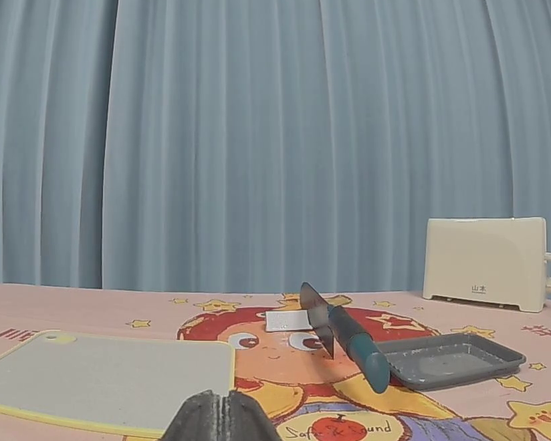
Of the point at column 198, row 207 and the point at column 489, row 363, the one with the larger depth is the point at column 198, row 207.
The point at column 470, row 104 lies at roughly 1.31 metres from the camera.
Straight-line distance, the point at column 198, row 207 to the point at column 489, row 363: 1.03 metres.
